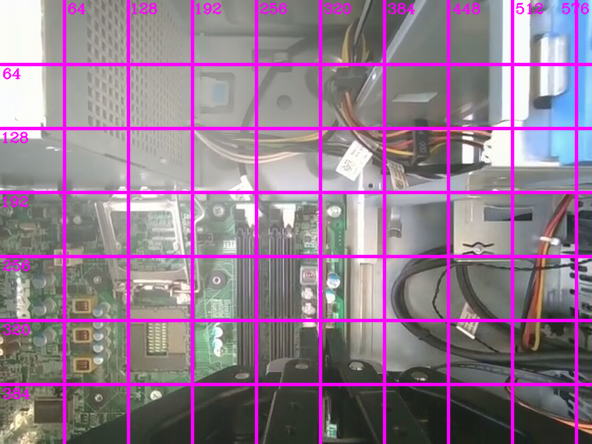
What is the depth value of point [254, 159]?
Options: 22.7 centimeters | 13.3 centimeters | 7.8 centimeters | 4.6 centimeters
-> 22.7 centimeters
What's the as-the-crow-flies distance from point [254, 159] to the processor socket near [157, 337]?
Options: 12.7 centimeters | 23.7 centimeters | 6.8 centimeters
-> 12.7 centimeters
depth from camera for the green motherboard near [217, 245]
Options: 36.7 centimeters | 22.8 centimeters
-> 22.8 centimeters
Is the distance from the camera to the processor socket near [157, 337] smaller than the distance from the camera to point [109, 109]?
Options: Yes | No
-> No
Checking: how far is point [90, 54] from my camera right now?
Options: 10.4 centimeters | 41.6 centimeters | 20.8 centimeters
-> 10.4 centimeters
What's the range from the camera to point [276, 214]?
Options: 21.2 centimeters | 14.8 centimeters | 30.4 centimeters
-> 21.2 centimeters
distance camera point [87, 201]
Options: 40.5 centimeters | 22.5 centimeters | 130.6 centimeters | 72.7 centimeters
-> 22.5 centimeters
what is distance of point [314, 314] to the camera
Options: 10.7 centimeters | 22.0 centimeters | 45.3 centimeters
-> 22.0 centimeters
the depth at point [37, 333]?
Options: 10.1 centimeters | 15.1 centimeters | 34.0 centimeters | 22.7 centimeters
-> 22.7 centimeters
